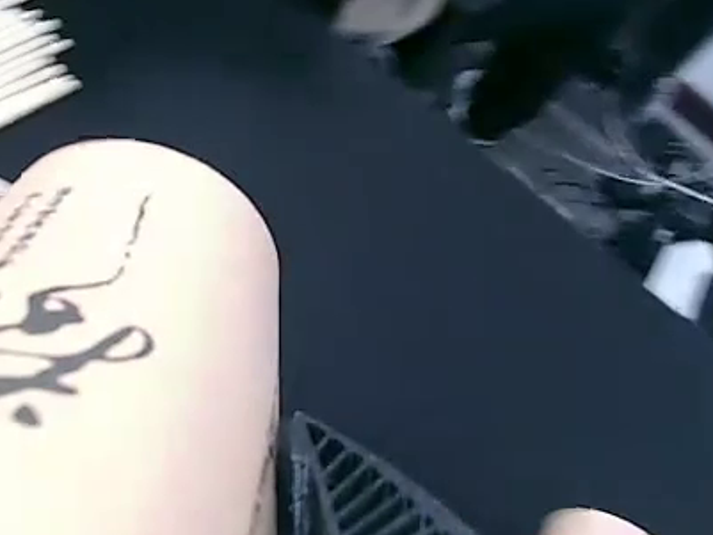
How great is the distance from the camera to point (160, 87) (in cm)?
45.7

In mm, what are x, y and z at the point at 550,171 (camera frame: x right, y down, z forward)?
(358, -177, 1521)

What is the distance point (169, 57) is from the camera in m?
0.469

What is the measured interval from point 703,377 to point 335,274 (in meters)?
0.245

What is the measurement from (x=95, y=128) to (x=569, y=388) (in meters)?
0.303

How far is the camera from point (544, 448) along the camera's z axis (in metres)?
0.447

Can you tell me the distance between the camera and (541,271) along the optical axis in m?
0.502

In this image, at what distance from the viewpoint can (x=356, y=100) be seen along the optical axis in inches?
19.96

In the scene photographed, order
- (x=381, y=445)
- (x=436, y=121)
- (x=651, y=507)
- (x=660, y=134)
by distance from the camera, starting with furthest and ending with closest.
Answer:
(x=660, y=134) → (x=436, y=121) → (x=651, y=507) → (x=381, y=445)

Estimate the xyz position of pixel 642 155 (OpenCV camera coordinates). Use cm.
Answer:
(56.5, -22.0, 163.4)

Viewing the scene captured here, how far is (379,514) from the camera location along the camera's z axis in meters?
0.105

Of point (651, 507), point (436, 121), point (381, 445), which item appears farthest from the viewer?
point (436, 121)

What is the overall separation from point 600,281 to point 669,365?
66 mm

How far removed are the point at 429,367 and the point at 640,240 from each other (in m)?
1.177

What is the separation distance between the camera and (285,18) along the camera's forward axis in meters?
0.516

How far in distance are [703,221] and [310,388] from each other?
1.262 metres

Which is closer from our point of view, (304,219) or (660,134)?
(304,219)

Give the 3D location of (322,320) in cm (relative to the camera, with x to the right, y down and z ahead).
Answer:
(-1.8, 2.9, 43.0)

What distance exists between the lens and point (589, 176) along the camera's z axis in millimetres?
1556

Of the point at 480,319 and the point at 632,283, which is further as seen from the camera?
the point at 632,283

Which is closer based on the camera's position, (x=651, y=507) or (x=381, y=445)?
(x=381, y=445)

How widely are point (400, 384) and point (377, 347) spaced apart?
2.4cm

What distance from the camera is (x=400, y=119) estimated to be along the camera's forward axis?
1.686ft
